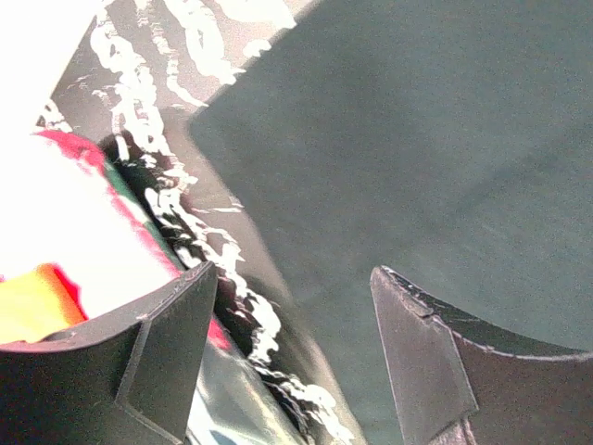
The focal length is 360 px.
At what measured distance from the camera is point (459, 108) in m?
0.184

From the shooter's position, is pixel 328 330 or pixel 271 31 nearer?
pixel 271 31

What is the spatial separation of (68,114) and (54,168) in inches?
3.23

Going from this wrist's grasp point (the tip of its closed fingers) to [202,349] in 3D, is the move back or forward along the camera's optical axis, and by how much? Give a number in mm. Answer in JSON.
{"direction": "back", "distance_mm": 19}

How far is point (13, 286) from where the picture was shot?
26.9cm

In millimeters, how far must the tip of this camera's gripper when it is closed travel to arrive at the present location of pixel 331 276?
95

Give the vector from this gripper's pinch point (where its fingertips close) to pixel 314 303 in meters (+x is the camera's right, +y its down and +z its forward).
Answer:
(0.013, 0.035, 0.102)

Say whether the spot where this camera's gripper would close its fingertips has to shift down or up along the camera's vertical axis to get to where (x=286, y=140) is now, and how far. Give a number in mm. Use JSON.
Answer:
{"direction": "up", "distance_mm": 73}

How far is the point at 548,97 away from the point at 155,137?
0.252 m

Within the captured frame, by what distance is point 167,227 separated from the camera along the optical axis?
0.292 m

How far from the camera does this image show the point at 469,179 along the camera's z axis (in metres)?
0.191

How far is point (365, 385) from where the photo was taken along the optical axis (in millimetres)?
249

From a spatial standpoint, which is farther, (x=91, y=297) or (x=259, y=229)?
(x=91, y=297)

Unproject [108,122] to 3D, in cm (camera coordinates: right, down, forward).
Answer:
(-15.4, -8.4, 29.2)

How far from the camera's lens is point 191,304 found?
116mm

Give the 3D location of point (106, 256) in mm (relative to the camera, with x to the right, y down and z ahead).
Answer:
(-145, 23, 271)

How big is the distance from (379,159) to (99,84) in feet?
0.765

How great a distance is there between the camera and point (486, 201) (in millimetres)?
190

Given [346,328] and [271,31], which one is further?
[346,328]

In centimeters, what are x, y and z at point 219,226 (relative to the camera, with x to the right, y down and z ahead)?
(-5.9, 0.1, 27.0)

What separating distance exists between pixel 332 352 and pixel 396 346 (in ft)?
0.490

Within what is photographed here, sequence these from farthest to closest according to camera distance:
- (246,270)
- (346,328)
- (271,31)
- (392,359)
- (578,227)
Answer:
(246,270), (346,328), (271,31), (578,227), (392,359)

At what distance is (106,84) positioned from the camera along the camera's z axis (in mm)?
284

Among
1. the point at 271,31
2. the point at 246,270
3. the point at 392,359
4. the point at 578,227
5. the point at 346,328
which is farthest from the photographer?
the point at 246,270

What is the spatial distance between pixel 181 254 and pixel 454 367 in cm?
25.4

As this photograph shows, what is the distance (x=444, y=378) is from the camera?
7.7 centimetres

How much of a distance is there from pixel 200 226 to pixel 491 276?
20.0 cm
